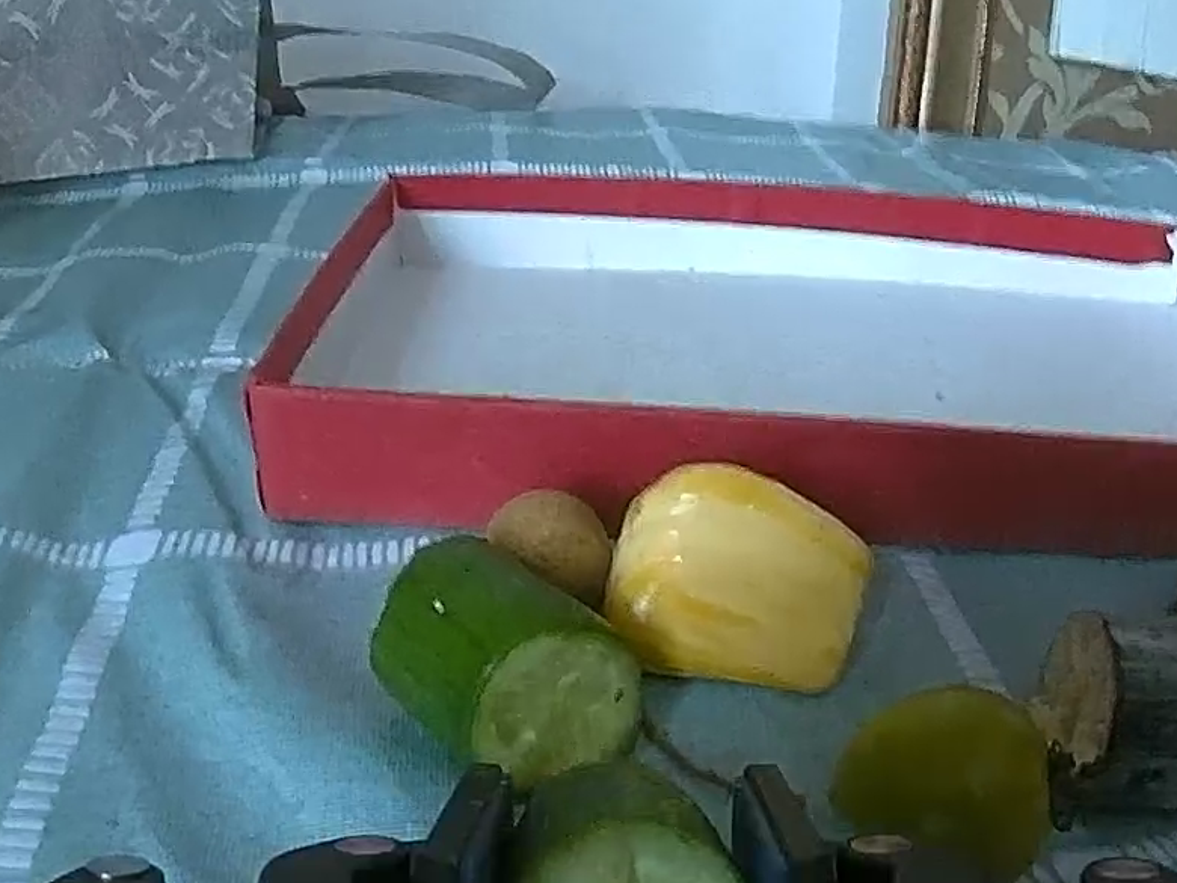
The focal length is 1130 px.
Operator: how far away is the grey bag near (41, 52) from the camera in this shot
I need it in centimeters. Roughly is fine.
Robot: 47 cm
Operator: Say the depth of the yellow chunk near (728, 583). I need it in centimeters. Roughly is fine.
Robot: 21 cm
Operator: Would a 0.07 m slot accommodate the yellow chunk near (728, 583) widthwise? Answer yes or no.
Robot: yes
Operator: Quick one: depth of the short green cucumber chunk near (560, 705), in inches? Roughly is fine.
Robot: 7 in
